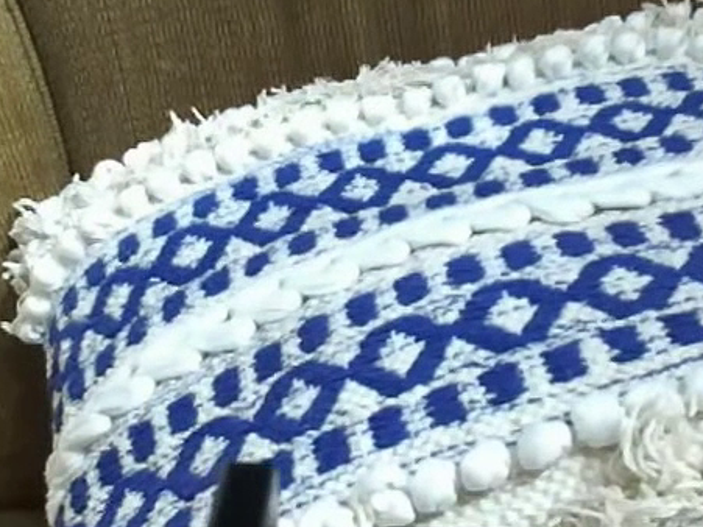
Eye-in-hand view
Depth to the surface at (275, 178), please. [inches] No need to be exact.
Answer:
It's roughly 22 in from the lens.
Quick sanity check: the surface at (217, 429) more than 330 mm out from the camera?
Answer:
yes
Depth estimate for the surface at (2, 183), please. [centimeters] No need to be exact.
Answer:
Roughly 69 cm from the viewpoint.
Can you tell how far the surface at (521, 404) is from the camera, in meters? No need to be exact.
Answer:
0.38 m or so.
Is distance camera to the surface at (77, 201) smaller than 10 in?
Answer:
no
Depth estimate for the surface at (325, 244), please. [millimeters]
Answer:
Roughly 507 mm.
